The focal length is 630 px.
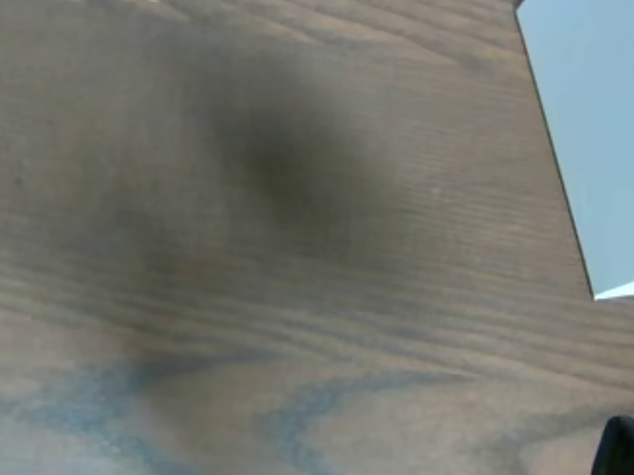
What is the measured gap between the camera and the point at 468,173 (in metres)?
0.360

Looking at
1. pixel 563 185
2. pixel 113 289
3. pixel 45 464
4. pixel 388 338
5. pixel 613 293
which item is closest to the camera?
pixel 45 464

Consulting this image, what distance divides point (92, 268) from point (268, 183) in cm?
10.0

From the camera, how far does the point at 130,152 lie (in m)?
0.325

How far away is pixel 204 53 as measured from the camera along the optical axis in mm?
350

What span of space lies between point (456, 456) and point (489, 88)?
0.691 feet

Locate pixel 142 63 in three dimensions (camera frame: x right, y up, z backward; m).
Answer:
(-0.097, 0.096, -0.341)

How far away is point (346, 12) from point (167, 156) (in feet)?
0.465

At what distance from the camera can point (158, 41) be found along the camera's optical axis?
347 millimetres

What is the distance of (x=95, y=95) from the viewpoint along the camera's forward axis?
330mm

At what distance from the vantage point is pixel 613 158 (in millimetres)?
323

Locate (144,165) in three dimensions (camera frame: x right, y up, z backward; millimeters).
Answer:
(-90, 38, -324)

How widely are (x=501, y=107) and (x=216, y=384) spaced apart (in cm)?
22.9

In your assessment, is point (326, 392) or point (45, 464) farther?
point (326, 392)

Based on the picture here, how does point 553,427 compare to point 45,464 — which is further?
point 553,427

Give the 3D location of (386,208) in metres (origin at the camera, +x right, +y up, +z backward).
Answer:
(0.037, 0.016, -0.344)

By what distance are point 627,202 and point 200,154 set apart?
0.217m

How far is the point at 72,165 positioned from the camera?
317 millimetres

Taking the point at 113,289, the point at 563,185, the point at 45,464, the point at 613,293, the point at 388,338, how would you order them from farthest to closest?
the point at 563,185 > the point at 613,293 > the point at 388,338 > the point at 113,289 > the point at 45,464

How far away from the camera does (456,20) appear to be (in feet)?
1.282

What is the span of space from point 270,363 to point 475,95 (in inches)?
7.82

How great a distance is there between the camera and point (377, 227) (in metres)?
0.340
